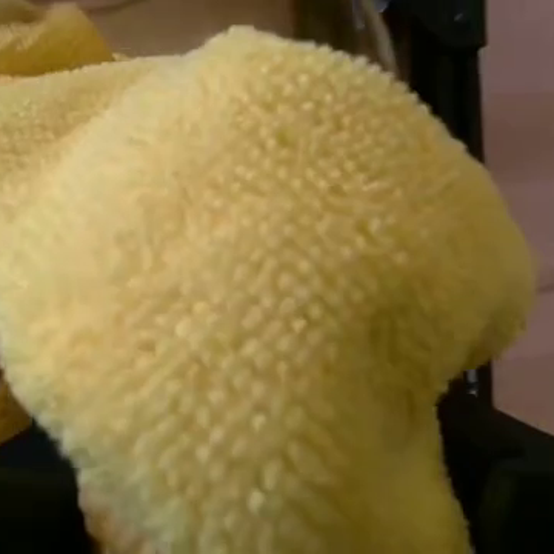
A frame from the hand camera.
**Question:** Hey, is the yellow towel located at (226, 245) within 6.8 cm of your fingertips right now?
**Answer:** yes

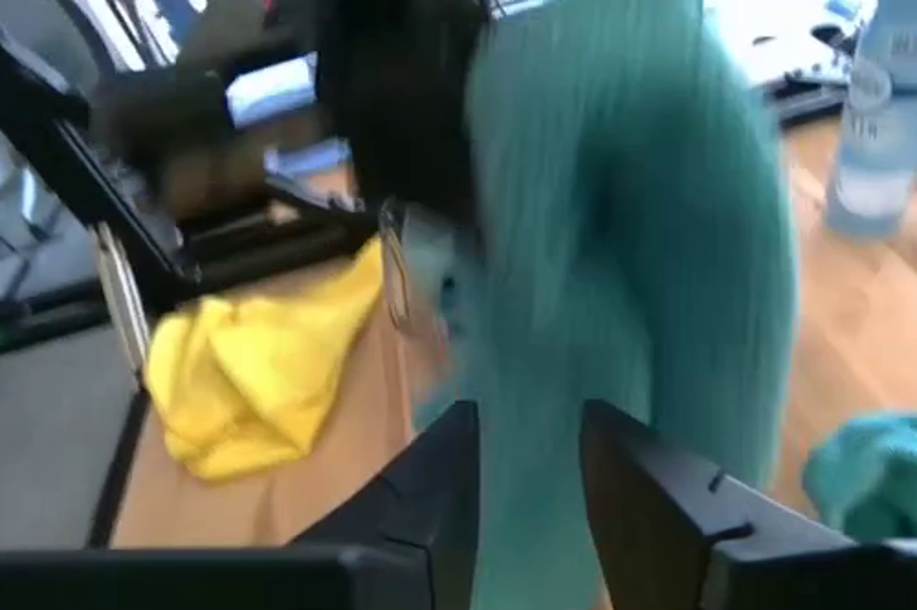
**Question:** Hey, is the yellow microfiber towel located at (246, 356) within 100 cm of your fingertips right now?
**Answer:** yes

